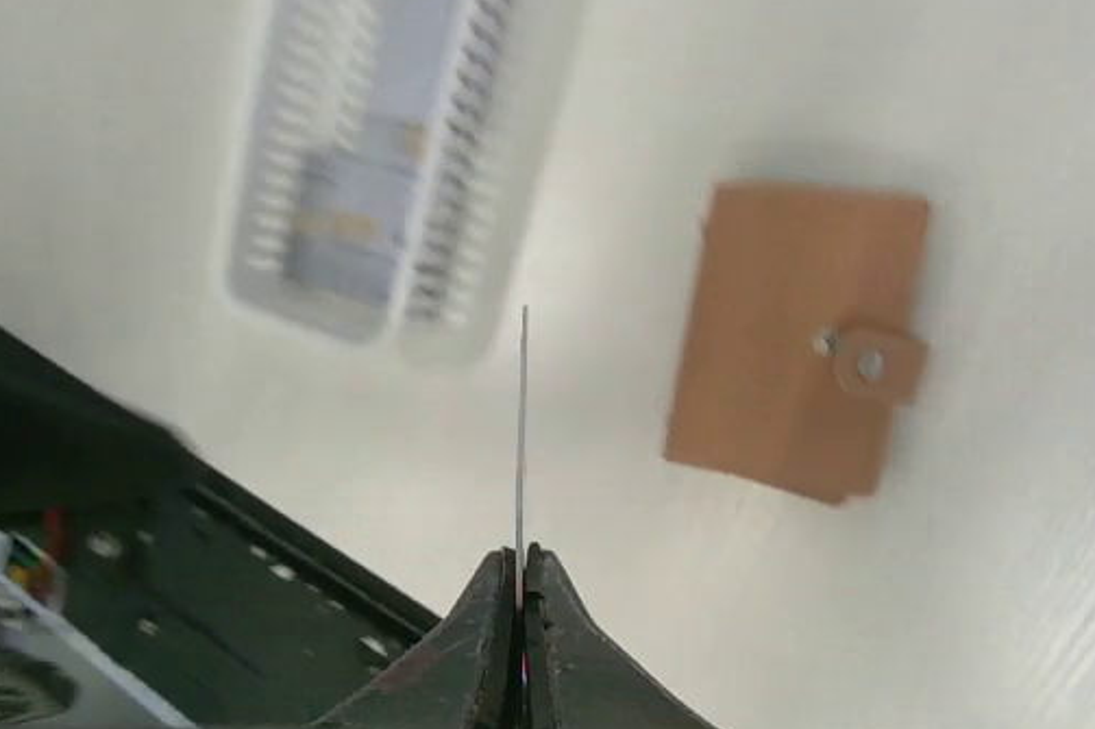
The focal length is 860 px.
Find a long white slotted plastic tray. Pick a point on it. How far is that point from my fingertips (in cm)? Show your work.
Where the fingertips would meet: pixel (522, 567), depth ≈ 14.9 cm
Long white slotted plastic tray: pixel (421, 35), depth ≈ 36.5 cm
Forward = object depth - fingertip depth = 36.5 - 14.9 = 21.6 cm
Right of the fingertips ≈ -4.9 cm
Down from the fingertips ≈ -19.9 cm
Straight-line distance = √(forward² + right² + down²) = √(21.6² + (-4.9)² + (-19.9)²) = 29.8 cm
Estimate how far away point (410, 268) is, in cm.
34.1
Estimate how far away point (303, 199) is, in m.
0.395
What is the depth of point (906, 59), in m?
0.293
